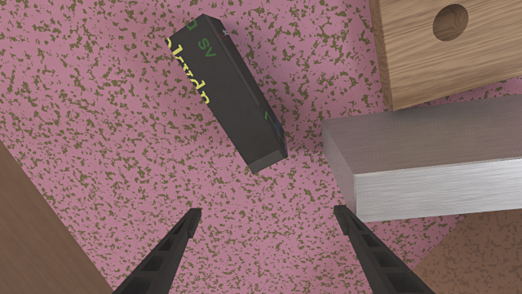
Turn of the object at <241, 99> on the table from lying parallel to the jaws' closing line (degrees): 61
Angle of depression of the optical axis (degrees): 67
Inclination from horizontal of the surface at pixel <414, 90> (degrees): 0
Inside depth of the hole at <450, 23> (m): 0.014
